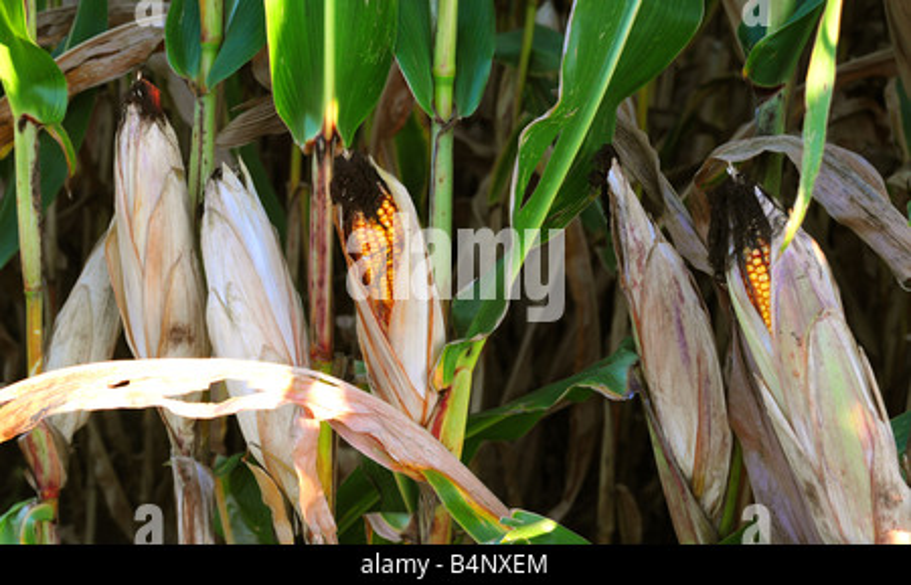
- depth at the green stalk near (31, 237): 105 centimetres
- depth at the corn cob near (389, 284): 100 centimetres
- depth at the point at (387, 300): 100 centimetres
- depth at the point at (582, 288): 135 centimetres
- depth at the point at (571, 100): 97 centimetres
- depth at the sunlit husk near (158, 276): 105 centimetres
